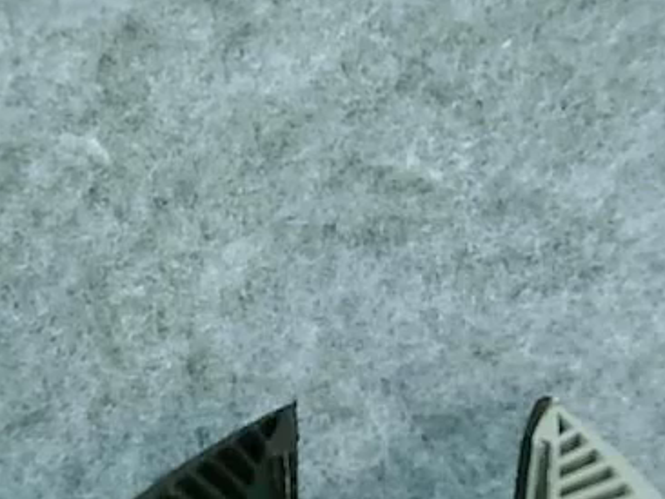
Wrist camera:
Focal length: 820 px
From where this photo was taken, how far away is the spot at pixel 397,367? 5 inches.
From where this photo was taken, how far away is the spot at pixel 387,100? 5 inches.
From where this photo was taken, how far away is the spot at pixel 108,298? 6 inches.
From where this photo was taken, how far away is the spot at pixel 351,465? 5 inches.
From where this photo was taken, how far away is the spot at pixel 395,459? 5 inches.
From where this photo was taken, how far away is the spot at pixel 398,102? 5 inches.
